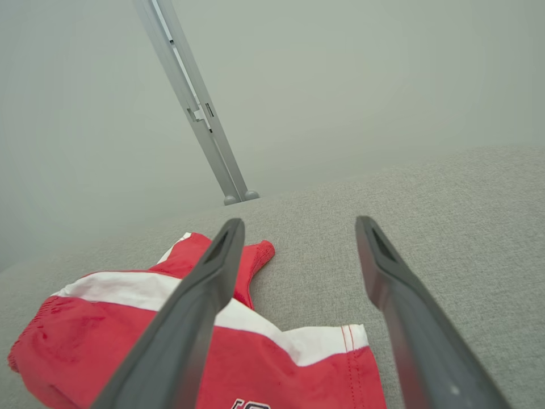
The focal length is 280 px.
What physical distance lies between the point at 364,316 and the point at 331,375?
2.59 inches

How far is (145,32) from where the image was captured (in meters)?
0.658

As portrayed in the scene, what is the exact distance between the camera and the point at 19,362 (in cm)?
21.5

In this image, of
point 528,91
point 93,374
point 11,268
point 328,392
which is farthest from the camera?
point 528,91

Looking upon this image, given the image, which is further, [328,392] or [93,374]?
[93,374]

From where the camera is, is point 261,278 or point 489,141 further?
point 489,141

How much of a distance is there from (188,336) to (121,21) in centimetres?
80.8

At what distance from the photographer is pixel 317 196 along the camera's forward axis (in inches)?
16.66

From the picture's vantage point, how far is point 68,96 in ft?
2.439

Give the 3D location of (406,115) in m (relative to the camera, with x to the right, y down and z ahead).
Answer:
(0.347, -0.229, 0.698)

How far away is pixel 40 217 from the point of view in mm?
939

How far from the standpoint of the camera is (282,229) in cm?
36.7

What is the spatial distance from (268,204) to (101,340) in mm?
280

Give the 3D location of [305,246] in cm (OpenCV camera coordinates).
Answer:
(3.8, 4.9, 31.9)

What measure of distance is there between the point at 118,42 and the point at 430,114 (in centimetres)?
78.7

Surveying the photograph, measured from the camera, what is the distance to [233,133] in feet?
2.498

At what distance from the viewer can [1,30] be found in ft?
2.203

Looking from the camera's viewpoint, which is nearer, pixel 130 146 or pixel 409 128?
pixel 409 128

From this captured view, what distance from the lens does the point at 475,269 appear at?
224 mm

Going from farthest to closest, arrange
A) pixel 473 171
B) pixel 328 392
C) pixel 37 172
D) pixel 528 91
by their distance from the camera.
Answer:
pixel 37 172 → pixel 528 91 → pixel 473 171 → pixel 328 392

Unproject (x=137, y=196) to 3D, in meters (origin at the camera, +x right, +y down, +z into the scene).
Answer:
(-0.410, -0.025, 0.878)

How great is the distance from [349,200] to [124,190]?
0.744 meters

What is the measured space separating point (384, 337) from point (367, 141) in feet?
2.045
